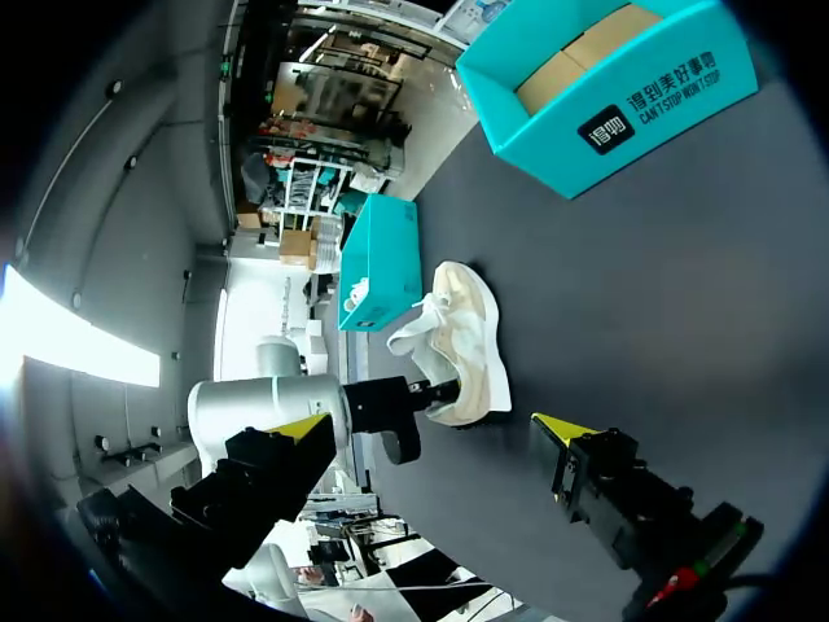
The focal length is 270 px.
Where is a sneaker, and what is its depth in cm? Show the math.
Location: (450, 342)
Opposite edges: (426, 297), (492, 410)
Size in the image = √((492 - 426)² + (410 - 297)²) = 131 px
Real size ≈ 20.3 cm
Distance from the camera = focal length · real size / size in the image = 270 · 20.3 / 131 = 41.8 cm
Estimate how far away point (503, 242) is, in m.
0.427
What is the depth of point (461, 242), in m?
0.533
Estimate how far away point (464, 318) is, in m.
0.414
